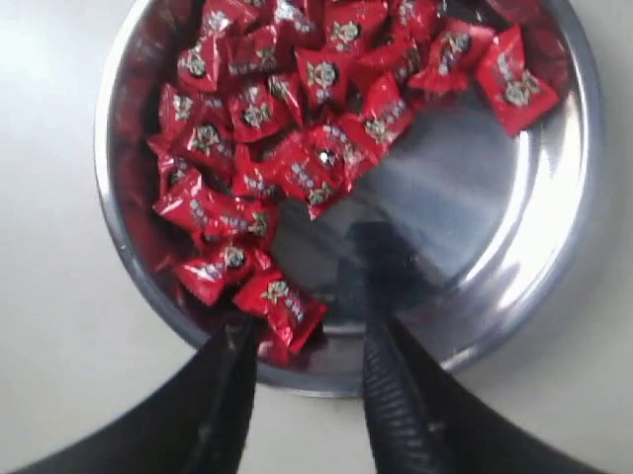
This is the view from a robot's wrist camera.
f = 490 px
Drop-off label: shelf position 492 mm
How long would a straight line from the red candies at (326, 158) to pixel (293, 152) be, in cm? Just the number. 1.7
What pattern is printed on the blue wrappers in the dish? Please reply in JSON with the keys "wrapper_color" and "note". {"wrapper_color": "red", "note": "The wrappers are red, not blue, and have a pale, gold-toned design printed on them."}
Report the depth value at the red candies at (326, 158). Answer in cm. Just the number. 24.1
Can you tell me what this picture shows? A round, shiny metal dish holds many small red-wrapped candies, with two dark gripper fingers reaching in from the bottom edge.
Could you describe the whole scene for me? A round metal dish sits on a pale surface, seen from above. Many small red-wrapped pieces are gathered along its top and left side, leaving the right part mostly bare. Two dark, blurry gripper fingers come in from the bottom of the view.
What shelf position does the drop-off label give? The label gives a shelf position of 492 mm.
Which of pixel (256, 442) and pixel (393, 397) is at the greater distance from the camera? pixel (256, 442)
